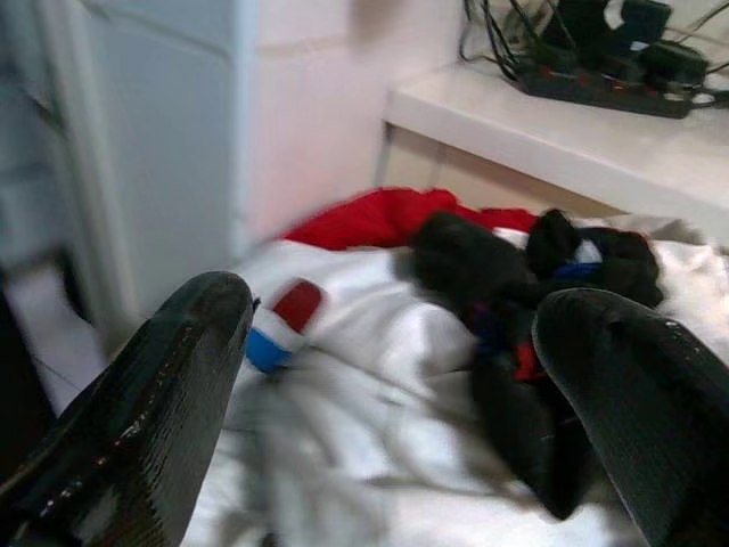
Looking through the camera, the black garment near (514, 295) is about 19.6cm away.
A string stretched from the surface at (517, 456) to the black garment near (514, 295) would measure 6.6cm.
From where the picture was taken, the surface at (313, 380) is about 21.1cm away.
For the surface at (571, 368) versus the surface at (529, 144), closer to the camera is the surface at (571, 368).
The depth of the surface at (693, 107) is 68.1cm.
Relative to the camera, the surface at (517, 456) sits at a depth of 15.8cm.
